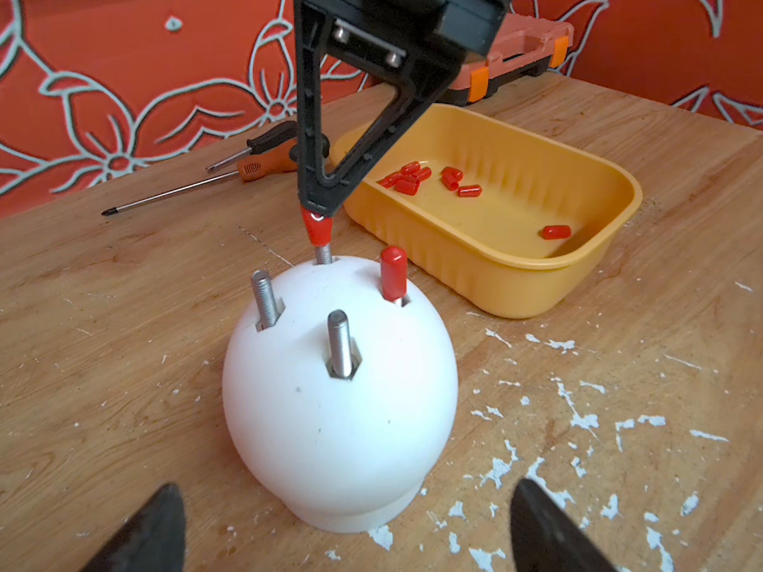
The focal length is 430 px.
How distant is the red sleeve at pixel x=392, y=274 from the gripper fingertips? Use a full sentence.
The distance from the fingertips to the red sleeve at pixel x=392, y=274 is 10.7 cm.
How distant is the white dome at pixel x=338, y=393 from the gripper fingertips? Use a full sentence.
The distance from the fingertips to the white dome at pixel x=338, y=393 is 7.8 cm.
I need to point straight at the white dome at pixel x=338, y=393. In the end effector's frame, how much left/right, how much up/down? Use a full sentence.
To line the gripper up with the white dome at pixel x=338, y=393 in its own frame, it should move 0.2 cm left and 3.6 cm down.
